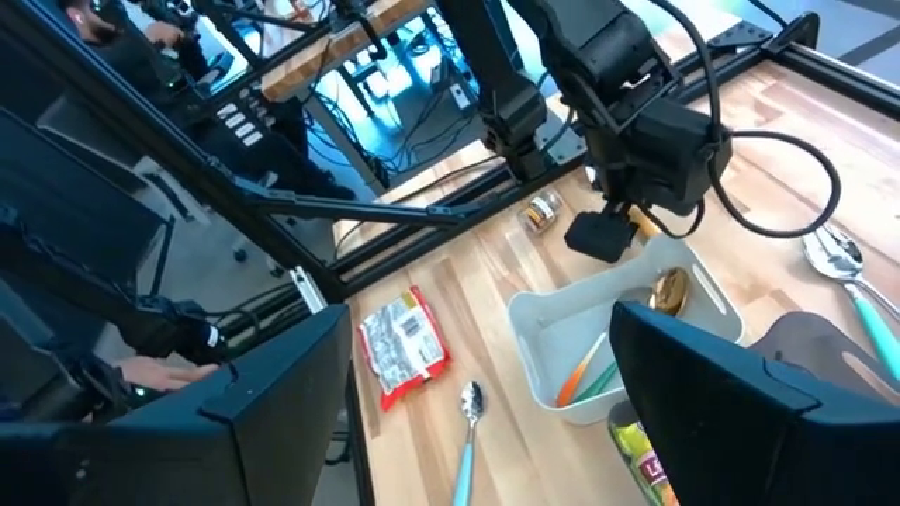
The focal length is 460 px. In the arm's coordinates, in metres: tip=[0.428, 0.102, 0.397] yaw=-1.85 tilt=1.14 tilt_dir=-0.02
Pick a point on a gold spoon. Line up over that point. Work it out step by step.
Gold spoon: at (667, 293)
Where the gripper would land: below the picture
Gap right in the picture: about 0.048 m
Gap up in the picture: about 0.223 m
Picture right, in the arm's axes = (cos(yaw), sin(yaw)) = (cos(-1.85), sin(-1.85)) = (-0.276, -0.961)
Picture up, in the arm's axes = (-sin(yaw), cos(yaw)) = (0.961, -0.276)
Move = gap right * picture right + gap up * picture up = 0.048 * (-0.276, -0.961) + 0.223 * (0.961, -0.276) = (0.201, -0.108) m
New position = tip + move = (0.428, 0.102) + (0.201, -0.108) = (0.629, -0.006) m
Length of the move = sqrt(0.201^2 + (-0.108)^2) = 0.228 m
Lined up before moving (within 0.02 m)? 0.228 >= 0.02, so no
